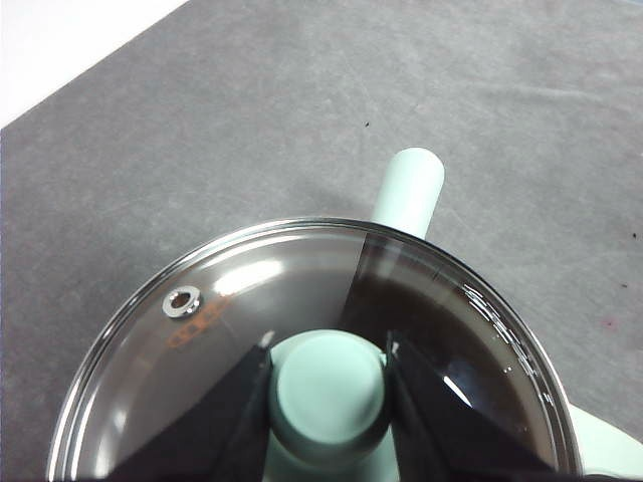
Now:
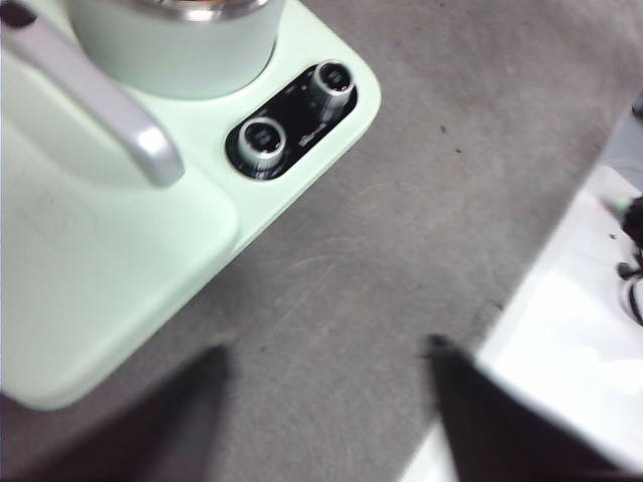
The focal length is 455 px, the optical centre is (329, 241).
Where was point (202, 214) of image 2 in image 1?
out of view
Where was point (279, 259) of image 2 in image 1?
out of view
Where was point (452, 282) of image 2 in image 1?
out of view
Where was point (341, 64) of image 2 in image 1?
out of view
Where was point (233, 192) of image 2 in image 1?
out of view
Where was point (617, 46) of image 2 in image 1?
out of view
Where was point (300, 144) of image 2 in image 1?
out of view
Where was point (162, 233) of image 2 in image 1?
out of view
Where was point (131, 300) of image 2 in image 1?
out of view
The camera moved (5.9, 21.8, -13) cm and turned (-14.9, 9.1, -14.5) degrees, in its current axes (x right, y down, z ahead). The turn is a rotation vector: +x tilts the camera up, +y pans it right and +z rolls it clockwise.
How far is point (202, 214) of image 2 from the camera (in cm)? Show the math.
Match in image 1: out of view, so can't triangulate
Depth by eye ~ 28.4 cm
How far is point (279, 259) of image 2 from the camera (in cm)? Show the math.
Match in image 1: out of view, so can't triangulate
Depth by eye ~ 37.9 cm
